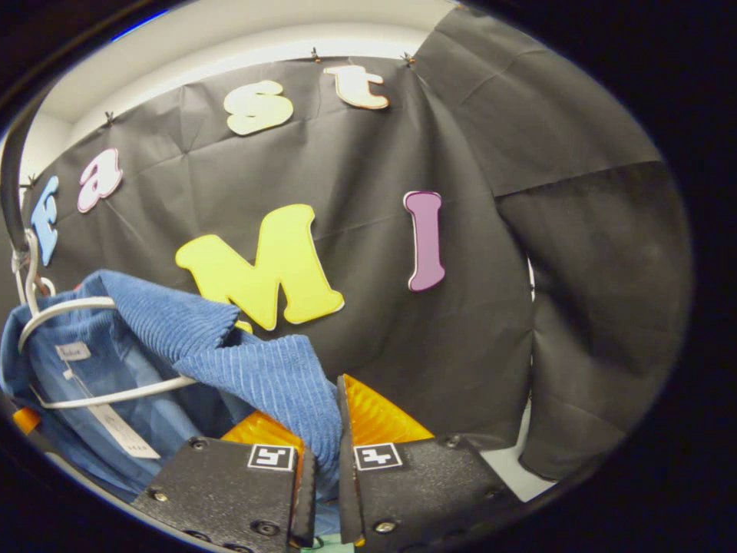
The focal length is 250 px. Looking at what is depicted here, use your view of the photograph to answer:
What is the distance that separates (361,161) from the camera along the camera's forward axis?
23.60 inches

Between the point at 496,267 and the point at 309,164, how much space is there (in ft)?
2.09

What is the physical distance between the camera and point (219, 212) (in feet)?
1.58

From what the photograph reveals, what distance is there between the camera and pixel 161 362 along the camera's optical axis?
4.56 inches

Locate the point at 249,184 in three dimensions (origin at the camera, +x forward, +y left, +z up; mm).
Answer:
(508, 280, 259)

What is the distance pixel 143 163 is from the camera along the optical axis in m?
0.39

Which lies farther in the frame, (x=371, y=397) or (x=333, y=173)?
(x=333, y=173)

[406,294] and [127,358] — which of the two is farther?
[406,294]

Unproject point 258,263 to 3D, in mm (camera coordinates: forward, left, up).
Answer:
(497, 239, 35)

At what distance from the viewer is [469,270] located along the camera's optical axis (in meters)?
0.70

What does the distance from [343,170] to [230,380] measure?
0.61 metres

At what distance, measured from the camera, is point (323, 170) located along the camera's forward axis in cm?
56.6

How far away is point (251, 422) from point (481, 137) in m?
0.92

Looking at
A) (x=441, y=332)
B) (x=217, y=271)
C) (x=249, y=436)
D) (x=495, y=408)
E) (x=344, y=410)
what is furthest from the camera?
(x=495, y=408)

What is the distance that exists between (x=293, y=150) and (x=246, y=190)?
0.18m

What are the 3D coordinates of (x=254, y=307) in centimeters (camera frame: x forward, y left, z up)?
(49.4, 24.9, -7.8)

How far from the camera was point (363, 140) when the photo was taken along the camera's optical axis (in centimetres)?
60.3

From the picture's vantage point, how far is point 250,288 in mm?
491

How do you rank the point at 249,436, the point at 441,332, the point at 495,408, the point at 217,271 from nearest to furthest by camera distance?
the point at 249,436, the point at 217,271, the point at 441,332, the point at 495,408

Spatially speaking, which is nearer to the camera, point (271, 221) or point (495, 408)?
point (271, 221)

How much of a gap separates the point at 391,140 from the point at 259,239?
0.51 m

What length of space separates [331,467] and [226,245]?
0.54m

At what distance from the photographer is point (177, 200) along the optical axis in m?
0.44
